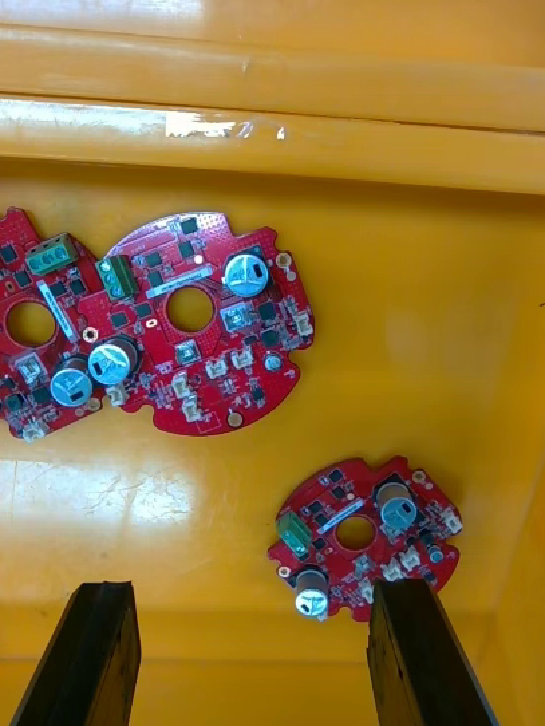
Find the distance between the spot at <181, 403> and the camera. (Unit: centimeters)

Around 22 cm.

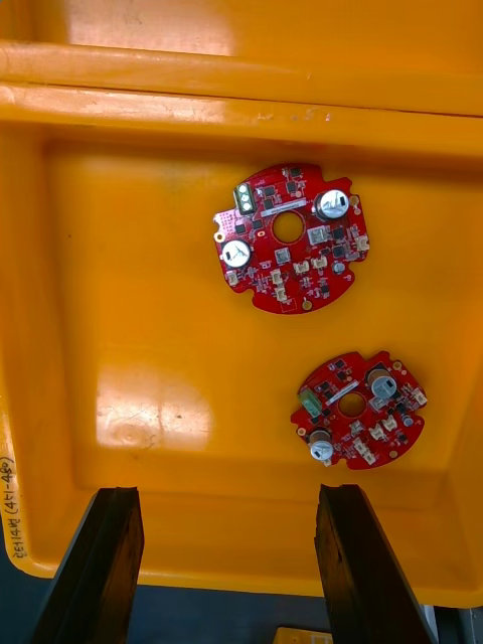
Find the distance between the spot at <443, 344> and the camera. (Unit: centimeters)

Around 27 cm.

